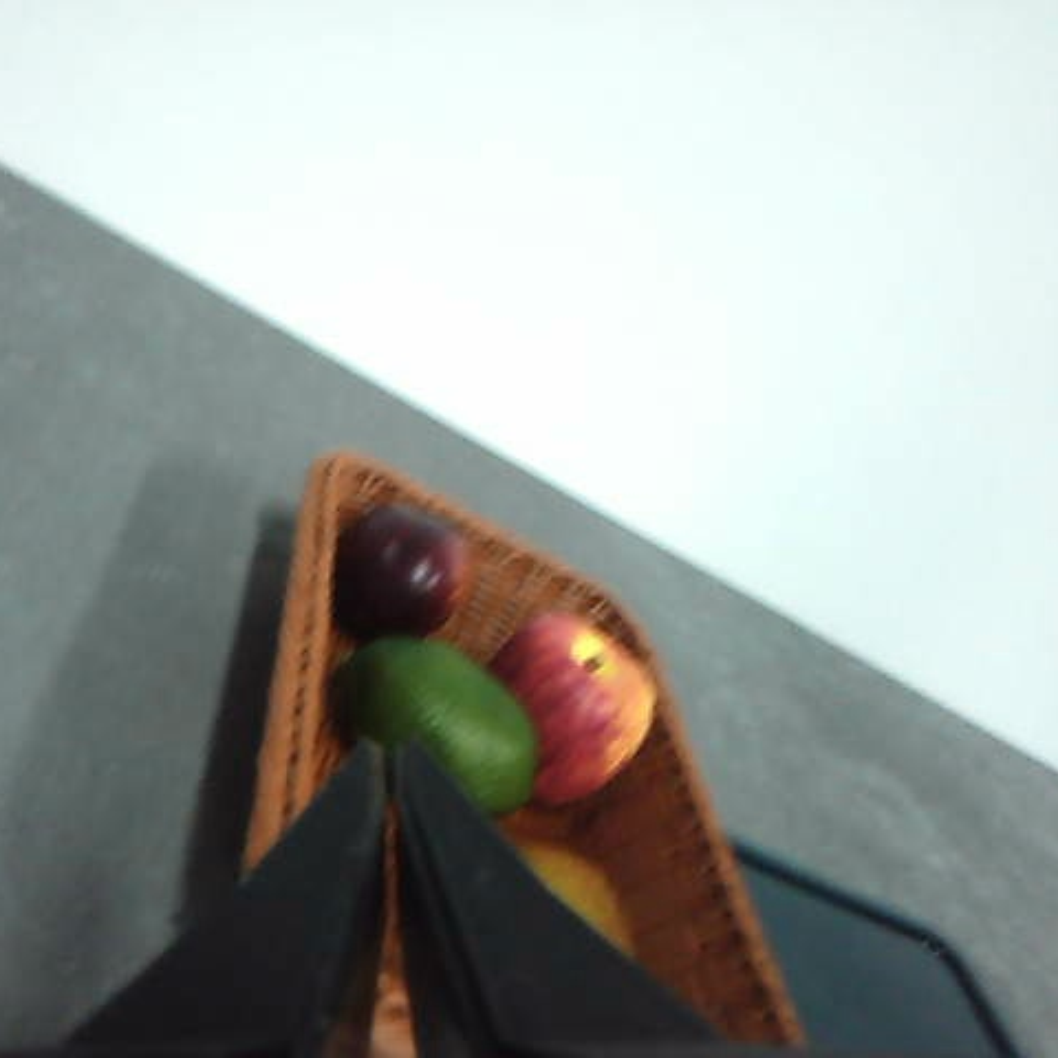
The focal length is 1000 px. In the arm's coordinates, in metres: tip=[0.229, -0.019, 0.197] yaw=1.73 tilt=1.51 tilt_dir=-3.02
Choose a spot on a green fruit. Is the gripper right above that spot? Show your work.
Green fruit: at (402, 688)
Spot straight below the gripper: below the picture
Offset right in the picture ≈ 0.066 m
Offset up in the picture ≈ 0.209 m
Picture right, in the arm's axes = (cos(yaw), sin(yaw)) = (cos(1.73), sin(1.73)) = (-0.159, 0.987)
Picture up, in the arm's axes = (-sin(yaw), cos(yaw)) = (-0.987, -0.159)
Move = offset right × picture right + offset up × picture up = 0.066 × (-0.159, 0.987) + 0.209 × (-0.987, -0.159) = (-0.217, 0.032) m
Target = tip + move = (0.229, -0.019) + (-0.217, 0.032) = (0.012, 0.013) m
Length of the move = √((-0.217)² + 0.032²) = 0.219 m
Lined up (within 0.02 m)? 0.219 ≥ 0.02, so no
